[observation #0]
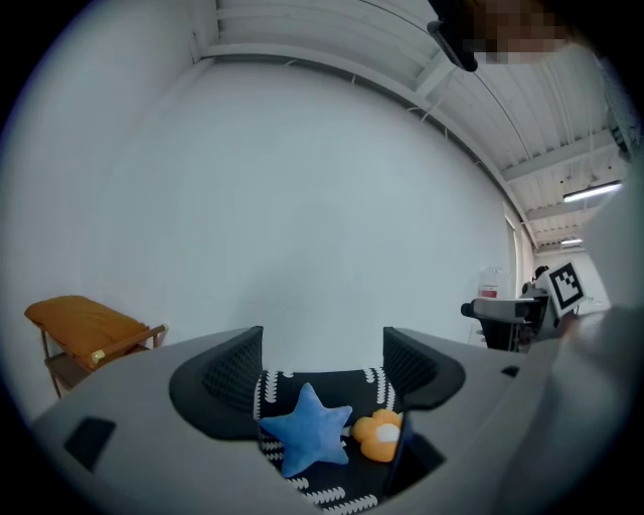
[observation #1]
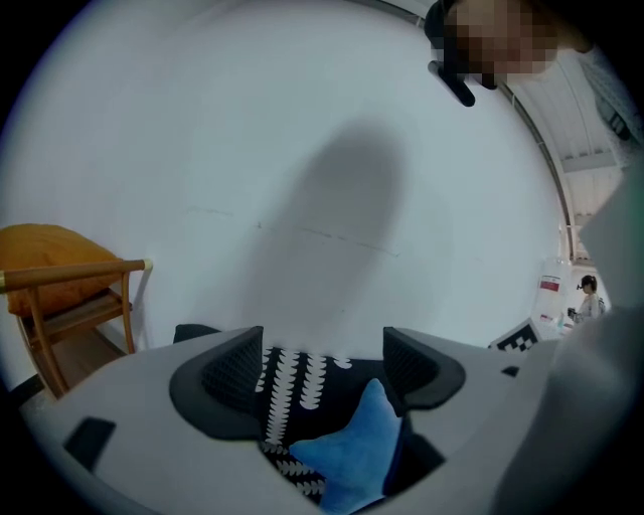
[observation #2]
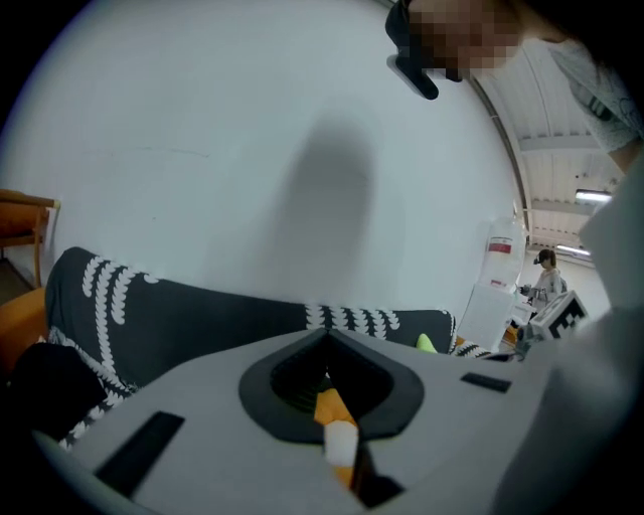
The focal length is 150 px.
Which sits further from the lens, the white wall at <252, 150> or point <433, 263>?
Point <433, 263>
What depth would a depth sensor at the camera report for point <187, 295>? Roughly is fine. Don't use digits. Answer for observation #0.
Twenty inches
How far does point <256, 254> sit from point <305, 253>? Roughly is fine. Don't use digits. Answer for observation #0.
Eight inches
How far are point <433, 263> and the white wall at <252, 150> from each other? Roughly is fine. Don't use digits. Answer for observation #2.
Twenty-eight inches
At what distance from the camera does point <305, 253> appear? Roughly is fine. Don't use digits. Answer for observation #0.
Twenty-five inches
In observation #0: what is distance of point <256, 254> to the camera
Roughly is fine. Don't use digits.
Twenty-three inches
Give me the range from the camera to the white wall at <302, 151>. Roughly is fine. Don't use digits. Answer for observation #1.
Twelve inches
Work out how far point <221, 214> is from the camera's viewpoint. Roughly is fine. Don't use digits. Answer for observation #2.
Eleven inches
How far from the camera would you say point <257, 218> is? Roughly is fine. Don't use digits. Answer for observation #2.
Twelve inches
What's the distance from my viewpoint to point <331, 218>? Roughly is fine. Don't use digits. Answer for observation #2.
Fifteen inches
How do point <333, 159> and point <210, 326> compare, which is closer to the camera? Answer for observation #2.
Point <210, 326>
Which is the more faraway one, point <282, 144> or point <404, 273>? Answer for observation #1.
Point <404, 273>
